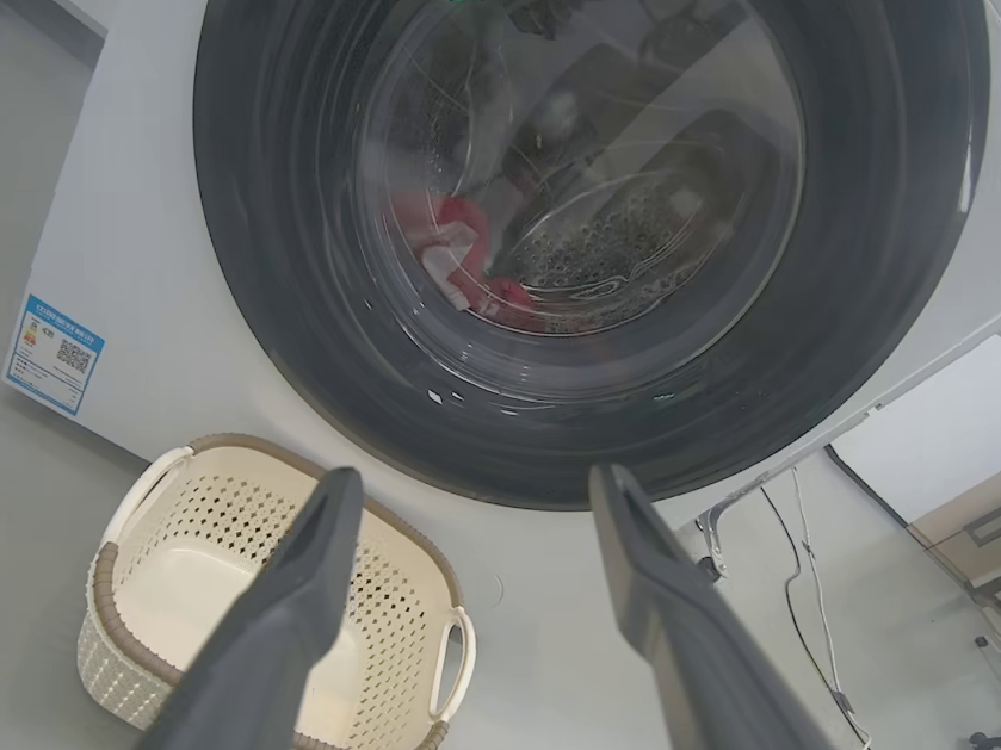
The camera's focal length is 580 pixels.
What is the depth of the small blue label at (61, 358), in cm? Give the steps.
Physical size ≈ 6.6 cm
Opposite edges: (16, 341), (92, 370)
Size in the image = √((92 − 16)² + (370 − 341)²) = 81 px
Depth = focal length × physical size / size in the image = 580 × 6.6 / 81 = 47.3 cm
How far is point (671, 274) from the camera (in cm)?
42.5
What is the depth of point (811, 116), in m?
0.326
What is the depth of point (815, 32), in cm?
29.9
